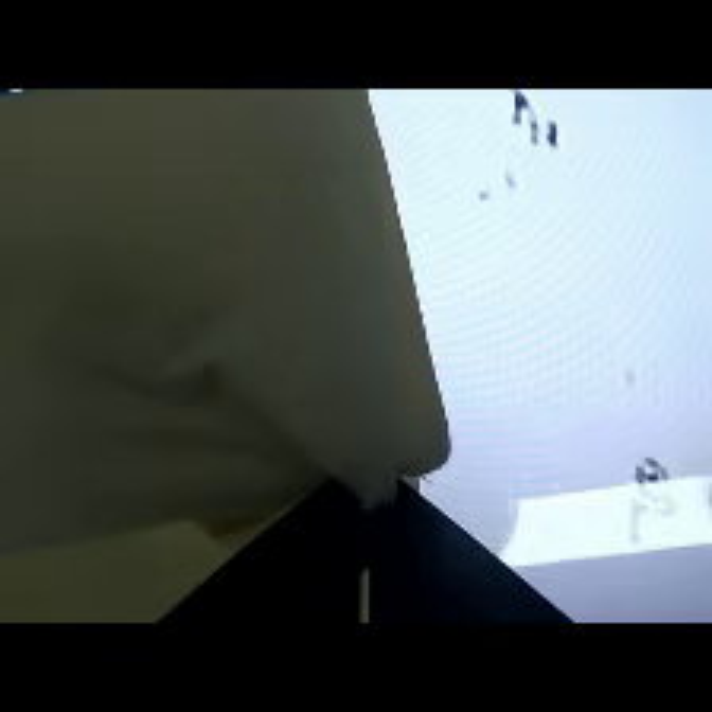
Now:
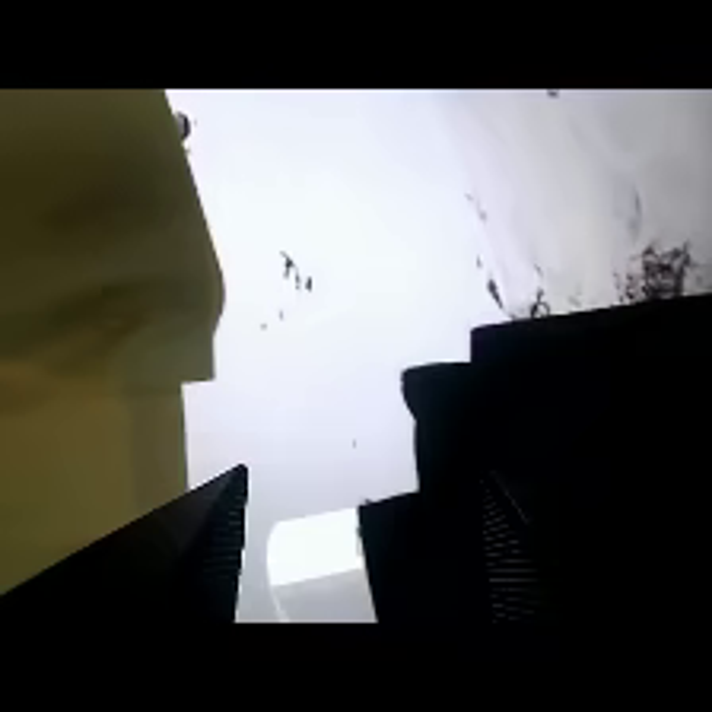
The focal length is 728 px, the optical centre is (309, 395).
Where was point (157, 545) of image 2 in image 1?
on the gripper
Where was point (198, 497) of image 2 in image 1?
on the gripper
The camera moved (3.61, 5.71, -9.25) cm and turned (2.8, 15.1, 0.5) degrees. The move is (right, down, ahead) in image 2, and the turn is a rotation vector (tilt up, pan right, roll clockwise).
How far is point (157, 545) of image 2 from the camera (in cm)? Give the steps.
Same point in image 1: it moves with the camera, so can't triangulate
Depth by eye ≈ 13.4 cm
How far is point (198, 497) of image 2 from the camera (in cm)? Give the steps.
Same point in image 1: it moves with the camera, so can't triangulate
Depth by eye ≈ 15.4 cm
